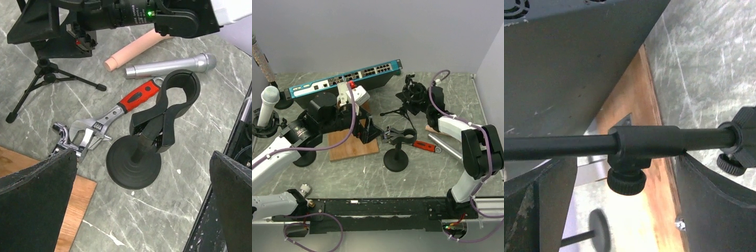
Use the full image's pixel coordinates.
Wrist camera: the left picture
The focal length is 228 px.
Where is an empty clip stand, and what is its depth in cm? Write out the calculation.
Location: (150, 136)
Edge pixels: (131, 116), (175, 138)
Size in pixels = sqrt((175 - 131)**2 + (138 - 116)**2) = 49 px
True size ~ 5.1 cm
Depth = focal length * true size / size in pixels = 228 * 5.1 / 49 = 23.7 cm
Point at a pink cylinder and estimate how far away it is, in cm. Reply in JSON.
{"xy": [133, 50], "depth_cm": 53.8}
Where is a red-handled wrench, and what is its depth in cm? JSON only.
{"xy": [108, 117], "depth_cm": 47.1}
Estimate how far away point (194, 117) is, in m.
0.534
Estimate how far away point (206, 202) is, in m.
0.461
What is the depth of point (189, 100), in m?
0.268
